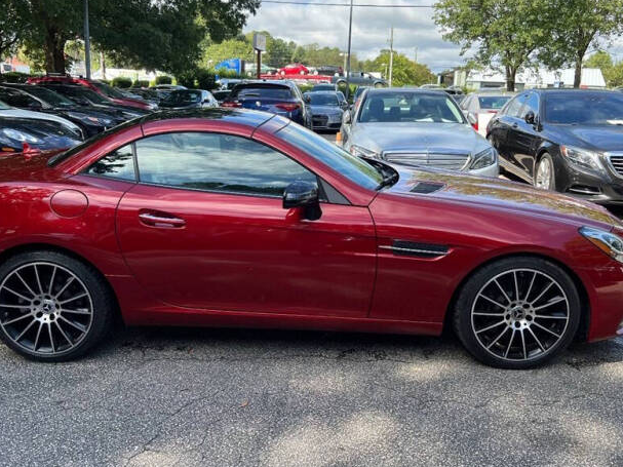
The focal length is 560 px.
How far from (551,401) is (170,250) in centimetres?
227

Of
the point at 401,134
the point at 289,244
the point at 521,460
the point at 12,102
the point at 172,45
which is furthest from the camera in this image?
the point at 172,45

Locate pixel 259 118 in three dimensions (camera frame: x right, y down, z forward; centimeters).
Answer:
(-35, -77, 369)

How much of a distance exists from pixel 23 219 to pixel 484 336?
2.81 m

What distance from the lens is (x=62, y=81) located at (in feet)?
61.5

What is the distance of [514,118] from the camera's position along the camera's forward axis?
9185 mm

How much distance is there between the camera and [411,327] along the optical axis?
3.39 m

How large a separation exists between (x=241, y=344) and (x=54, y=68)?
89.0 ft

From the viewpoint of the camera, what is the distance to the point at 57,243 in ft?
10.7

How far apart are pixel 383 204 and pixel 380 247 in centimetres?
26

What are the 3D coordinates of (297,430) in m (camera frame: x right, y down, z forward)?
(-0.07, 0.96, 2.80)

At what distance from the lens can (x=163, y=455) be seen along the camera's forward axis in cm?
261

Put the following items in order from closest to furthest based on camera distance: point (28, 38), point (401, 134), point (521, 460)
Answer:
point (521, 460), point (401, 134), point (28, 38)

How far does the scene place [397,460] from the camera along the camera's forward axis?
8.54 ft

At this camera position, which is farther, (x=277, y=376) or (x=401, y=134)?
(x=401, y=134)

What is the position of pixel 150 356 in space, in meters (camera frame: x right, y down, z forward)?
(-1.00, 0.76, 3.52)

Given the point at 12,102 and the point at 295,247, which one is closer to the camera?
the point at 295,247

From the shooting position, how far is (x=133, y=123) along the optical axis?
3.55 metres

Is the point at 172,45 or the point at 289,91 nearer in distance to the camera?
the point at 289,91

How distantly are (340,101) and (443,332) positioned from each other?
18.5 metres

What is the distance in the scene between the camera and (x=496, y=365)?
3.42 m

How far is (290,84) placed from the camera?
1394 cm

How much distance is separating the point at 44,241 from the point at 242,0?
2827 centimetres
